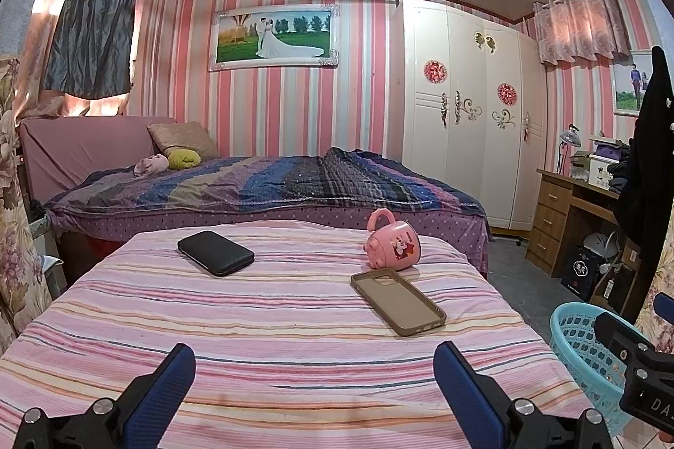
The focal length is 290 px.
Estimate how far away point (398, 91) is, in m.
2.315
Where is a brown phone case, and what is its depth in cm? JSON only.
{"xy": [397, 302], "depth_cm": 38.2}
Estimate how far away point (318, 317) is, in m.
0.352
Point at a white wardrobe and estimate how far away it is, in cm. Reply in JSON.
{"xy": [463, 115], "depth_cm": 204.6}
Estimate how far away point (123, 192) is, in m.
1.136
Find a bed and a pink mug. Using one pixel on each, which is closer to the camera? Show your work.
Bed: pixel (265, 185), depth ≈ 111.8 cm
Pink mug: pixel (393, 245), depth ≈ 44.3 cm
Compare the depths: 44.3 < 111.8
Closer: pink mug
